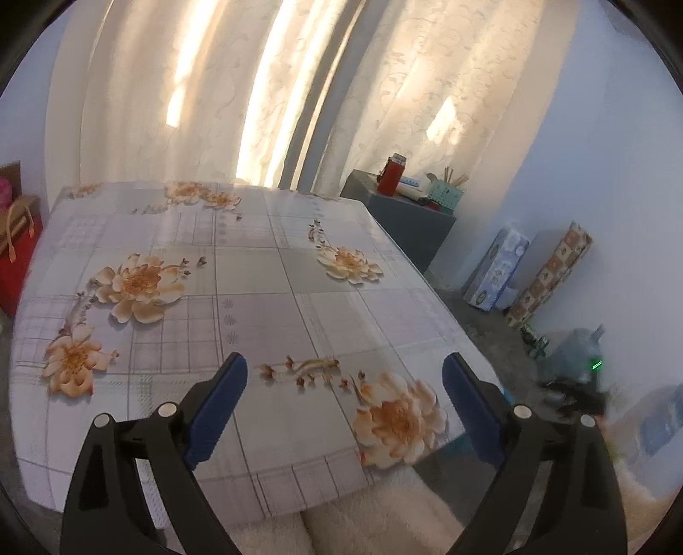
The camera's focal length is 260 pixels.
From where the camera is, is the point at (520, 270) the more distant one compared to the point at (206, 352)? Yes or no?
yes
From where the camera is, is the point at (364, 388) the more distant one compared to the point at (240, 235)? Yes or no?
no
From where the camera is, is the point at (507, 352) the more distant one compared to the point at (435, 283)? Yes or no?
no
What's the depth of the point at (523, 339) in this frame in centimeters? Number only.
137
I want to know how far the point at (206, 352) is from the point at (520, 270). Give it in centimeters. Number only.
174
